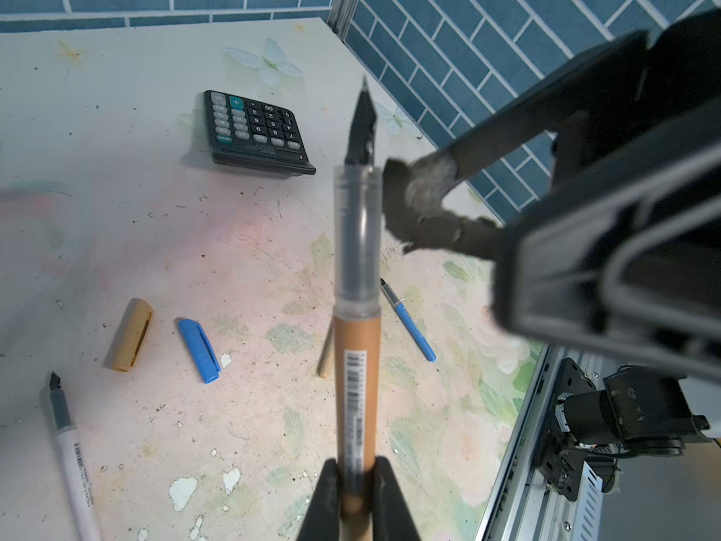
By my estimate, the brown pen at (358, 366) is 0.07 m from the camera.
From the white-pink pen at (74, 467) to the brown pen at (358, 366) it is 0.26 m.
Between point (266, 222) and the white-pink pen at (74, 467), the lens is nearest to the white-pink pen at (74, 467).
Of point (50, 272) and the calculator at (256, 134), the one nearer the lens is point (50, 272).
The distance separating point (323, 60) and point (50, 272) is roughly 0.53 m.
Point (323, 60) appears at a camera distance of 0.59 m.
The distance between the camera and point (391, 55) comes out to 0.68 m.
